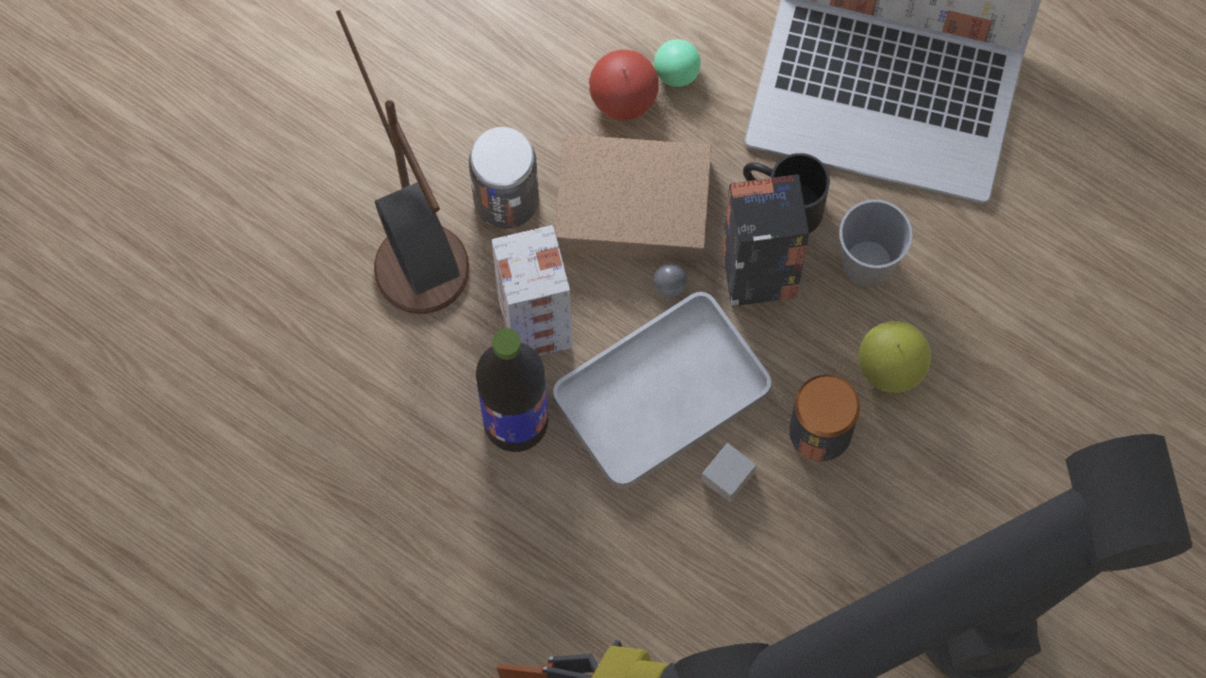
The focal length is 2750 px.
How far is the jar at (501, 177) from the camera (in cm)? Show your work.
Actual size: about 7.7 cm
Opposite edges: (470, 180), (537, 175)
Size in pixels = sqrt((537 - 470)^2 + (180 - 175)^2) = 67 px
Distance = focal length * actual size / size in pixels = 2750 * 7.7 / 67 = 316.0 cm
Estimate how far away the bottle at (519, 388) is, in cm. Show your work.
Actual size: about 7.2 cm
Opposite edges: (479, 393), (545, 386)
Size in pixels = sqrt((545 - 479)^2 + (393 - 386)^2) = 66 px
Distance = focal length * actual size / size in pixels = 2750 * 7.2 / 66 = 300.0 cm
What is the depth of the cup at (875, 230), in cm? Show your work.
Actual size: about 10.1 cm
Opposite edges: (875, 200), (875, 285)
Size in pixels = 285 - 200 = 85 px
Distance = focal length * actual size / size in pixels = 2750 * 10.1 / 85 = 326.8 cm
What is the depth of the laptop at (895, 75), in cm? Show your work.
Actual size: about 30.1 cm
Opposite edges: (769, 45), (1012, 103)
Size in pixels = sqrt((1012 - 769)^2 + (103 - 45)^2) = 250 px
Distance = focal length * actual size / size in pixels = 2750 * 30.1 / 250 = 331.1 cm
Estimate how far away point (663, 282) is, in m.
3.225
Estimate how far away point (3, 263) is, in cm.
327.3
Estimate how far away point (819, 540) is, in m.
3.165
